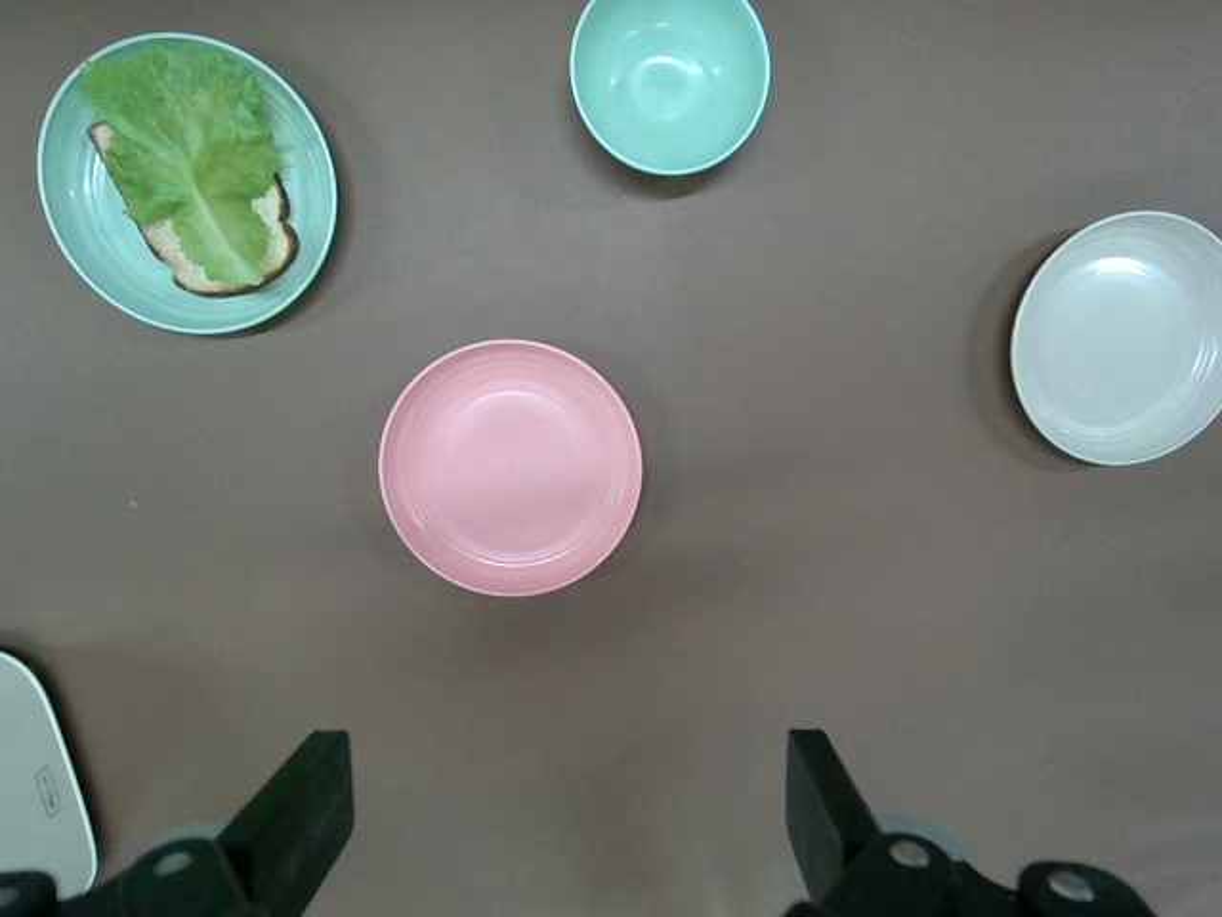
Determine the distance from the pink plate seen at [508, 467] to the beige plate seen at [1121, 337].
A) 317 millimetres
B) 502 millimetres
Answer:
B)
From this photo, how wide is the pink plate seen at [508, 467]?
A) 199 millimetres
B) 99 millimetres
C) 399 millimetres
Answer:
A)
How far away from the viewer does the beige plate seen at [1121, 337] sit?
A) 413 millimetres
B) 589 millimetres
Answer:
B)
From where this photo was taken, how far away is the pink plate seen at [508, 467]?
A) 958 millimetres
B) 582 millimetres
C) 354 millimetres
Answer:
B)
